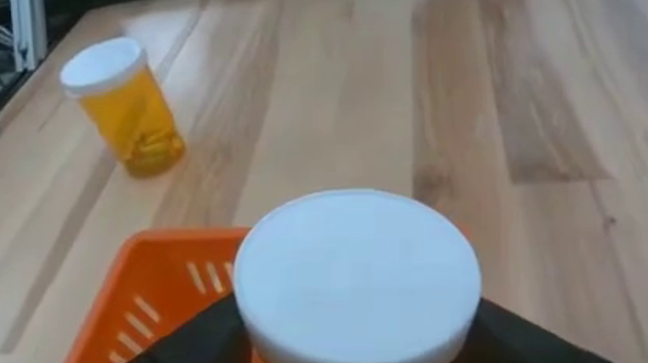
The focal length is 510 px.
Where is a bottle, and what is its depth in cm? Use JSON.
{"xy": [105, 75], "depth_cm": 25.0}
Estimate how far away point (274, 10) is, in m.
0.409
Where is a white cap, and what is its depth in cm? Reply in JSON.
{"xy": [356, 271], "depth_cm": 9.2}
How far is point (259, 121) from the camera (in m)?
0.308
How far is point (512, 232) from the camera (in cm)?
21.1
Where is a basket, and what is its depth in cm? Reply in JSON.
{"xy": [168, 280], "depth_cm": 17.9}
